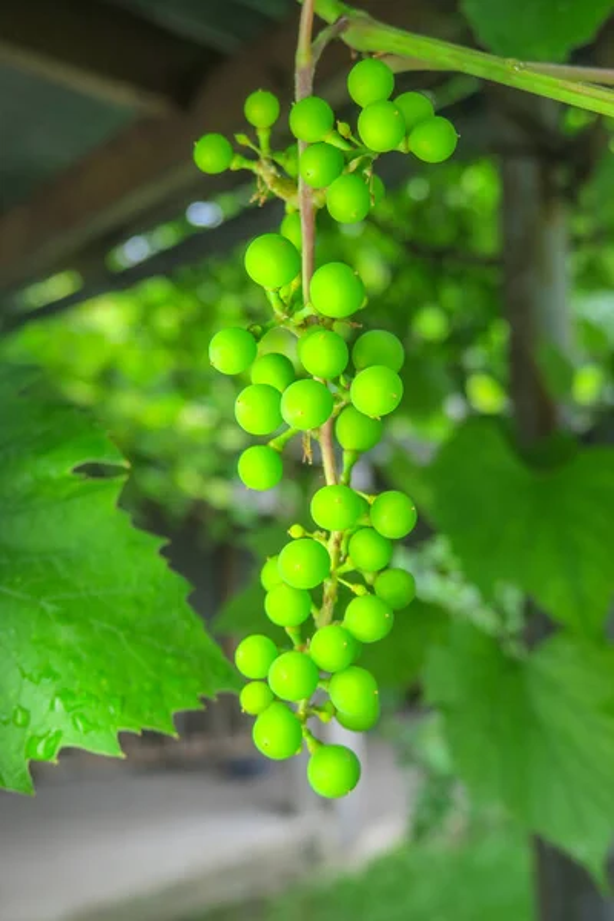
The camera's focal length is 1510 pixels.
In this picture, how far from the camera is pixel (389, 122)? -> 30.0 centimeters.
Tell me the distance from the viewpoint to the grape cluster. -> 29.0 centimeters.
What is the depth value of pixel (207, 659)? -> 38.9 centimeters.
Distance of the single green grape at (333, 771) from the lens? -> 30.0 centimeters.
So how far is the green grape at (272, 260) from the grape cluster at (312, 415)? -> 3.2 centimeters.
